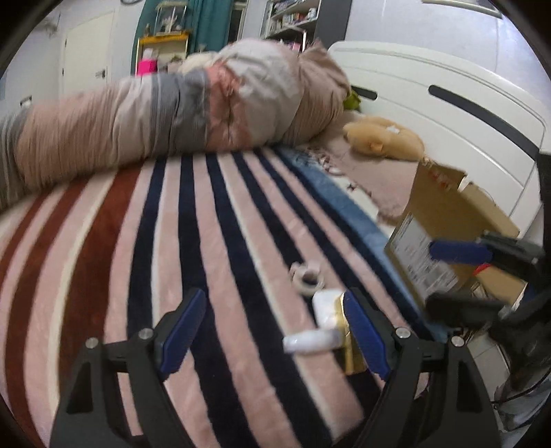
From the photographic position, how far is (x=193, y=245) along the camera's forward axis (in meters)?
0.283

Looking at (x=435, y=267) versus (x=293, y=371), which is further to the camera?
(x=435, y=267)

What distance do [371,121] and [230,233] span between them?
660mm

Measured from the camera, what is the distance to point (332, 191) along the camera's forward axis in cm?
47.1

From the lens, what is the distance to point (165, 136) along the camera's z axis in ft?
1.403

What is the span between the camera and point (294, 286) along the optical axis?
0.854ft

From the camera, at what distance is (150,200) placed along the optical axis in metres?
0.349

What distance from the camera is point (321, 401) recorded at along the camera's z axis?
15.2 cm

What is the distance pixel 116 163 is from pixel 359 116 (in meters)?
0.867

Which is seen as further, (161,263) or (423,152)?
(423,152)

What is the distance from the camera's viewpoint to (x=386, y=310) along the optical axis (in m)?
0.247

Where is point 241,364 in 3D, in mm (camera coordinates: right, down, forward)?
(-33, 128, 175)

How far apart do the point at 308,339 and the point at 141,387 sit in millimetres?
172

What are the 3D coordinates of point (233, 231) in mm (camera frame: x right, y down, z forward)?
(-63, -3, 320)

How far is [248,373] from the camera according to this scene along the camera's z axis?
170 millimetres

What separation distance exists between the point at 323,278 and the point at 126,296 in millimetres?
249

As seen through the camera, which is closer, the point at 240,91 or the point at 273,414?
the point at 273,414

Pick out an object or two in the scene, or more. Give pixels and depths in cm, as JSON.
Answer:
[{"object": "brown cardboard box", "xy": [444, 221], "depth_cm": 20.0}]
